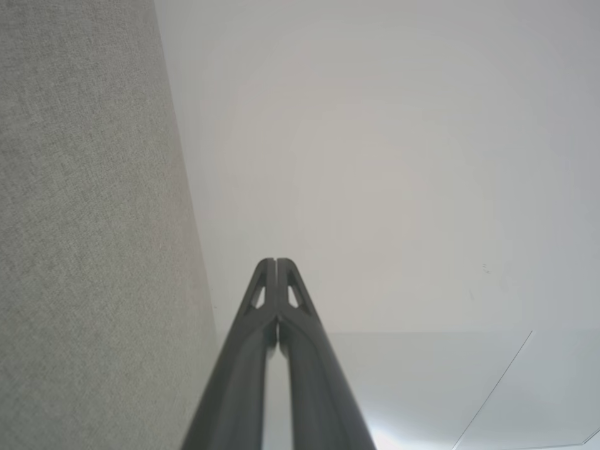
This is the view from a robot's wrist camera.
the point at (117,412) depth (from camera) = 21.0 cm
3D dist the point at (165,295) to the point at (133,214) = 9.5 cm
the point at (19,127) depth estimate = 13.4 cm
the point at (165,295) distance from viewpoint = 29.1 cm
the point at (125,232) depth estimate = 22.4 cm
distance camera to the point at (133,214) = 23.6 cm
